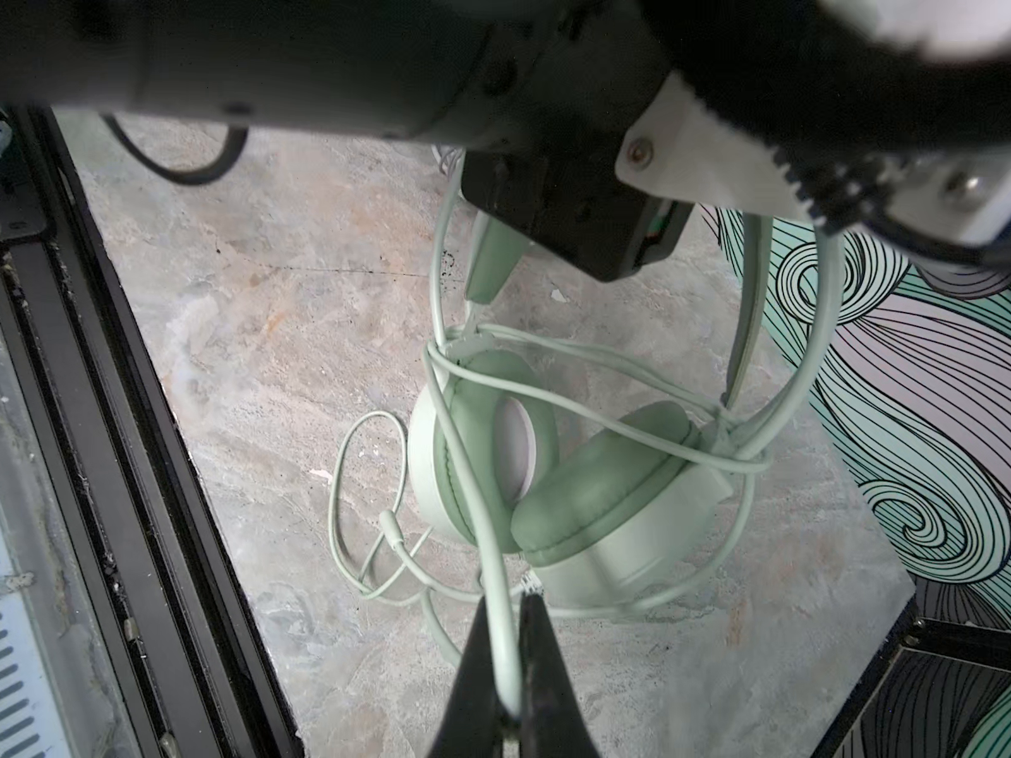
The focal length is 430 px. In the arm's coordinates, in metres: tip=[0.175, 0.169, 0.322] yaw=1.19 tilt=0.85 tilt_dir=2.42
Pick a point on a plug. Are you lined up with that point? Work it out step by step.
Plug: at (390, 527)
Going straight down, the gripper lands at: (374, 548)
Gap right in the picture ≈ 0.011 m
Gap up in the picture ≈ 0.016 m
Picture right, in the arm's axes = (cos(yaw), sin(yaw)) = (cos(1.19), sin(1.19)) = (0.372, 0.928)
Picture up, in the arm's axes = (-sin(yaw), cos(yaw)) = (-0.928, 0.372)
Move = gap right * picture right + gap up * picture up = 0.011 * (0.372, 0.928) + 0.016 * (-0.928, 0.372) = (-0.011, 0.016) m
New position = tip + move = (0.175, 0.169) + (-0.011, 0.016) = (0.164, 0.185) m
Distance to move = sqrt((-0.011)^2 + 0.016^2) = 0.019 m
Lined up (within 0.02 m)? 0.019 < 0.02, so yes
